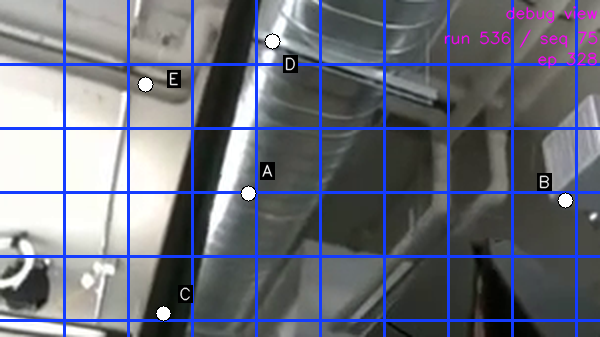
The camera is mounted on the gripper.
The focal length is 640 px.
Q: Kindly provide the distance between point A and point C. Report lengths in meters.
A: 3.14 m
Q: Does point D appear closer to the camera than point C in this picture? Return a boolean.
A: false
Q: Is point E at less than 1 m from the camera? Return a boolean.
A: false
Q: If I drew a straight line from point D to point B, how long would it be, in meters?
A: 1.81 m
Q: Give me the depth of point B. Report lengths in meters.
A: 3.29 m
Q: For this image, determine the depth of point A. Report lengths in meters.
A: 3.48 m
